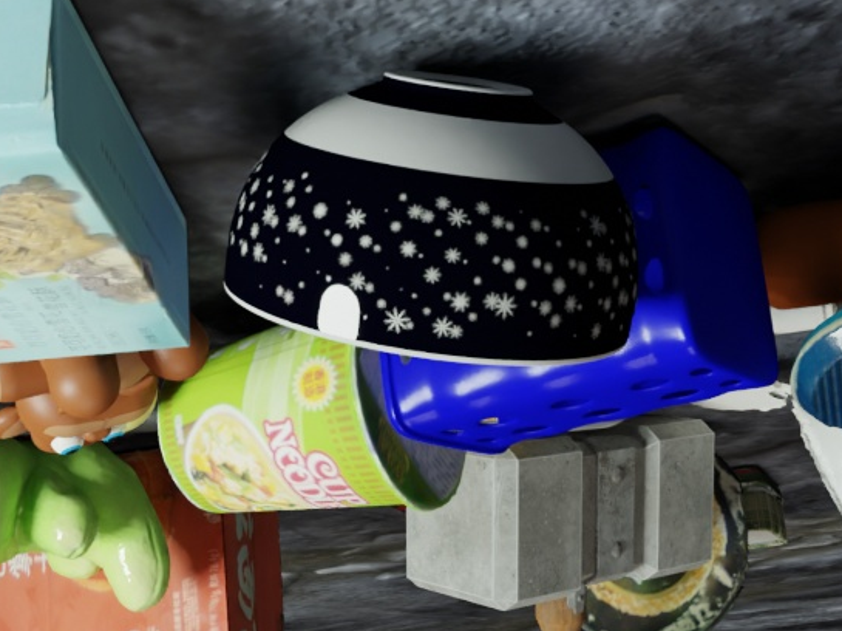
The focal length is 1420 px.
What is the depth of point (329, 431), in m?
0.56
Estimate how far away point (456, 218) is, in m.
0.38
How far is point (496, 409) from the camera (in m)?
0.46
